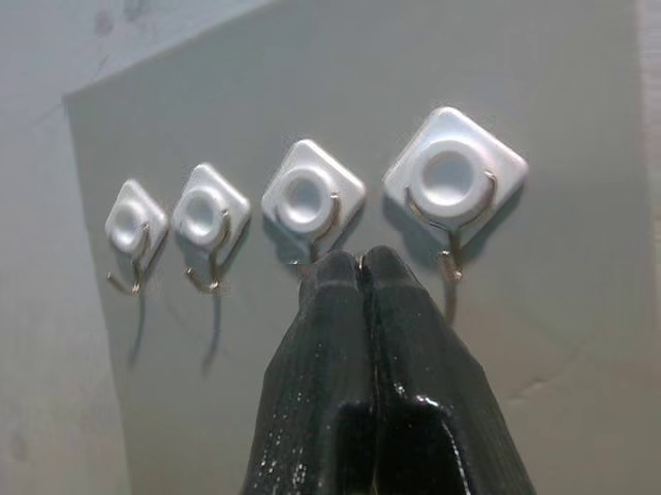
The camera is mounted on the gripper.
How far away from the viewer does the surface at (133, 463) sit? 28.4 cm
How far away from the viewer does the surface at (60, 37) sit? 27.1 cm
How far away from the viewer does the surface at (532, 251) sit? 15.3 cm
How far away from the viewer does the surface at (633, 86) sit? 13.4 cm
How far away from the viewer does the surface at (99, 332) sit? 28.0 cm
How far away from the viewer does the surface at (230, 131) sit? 21.2 cm
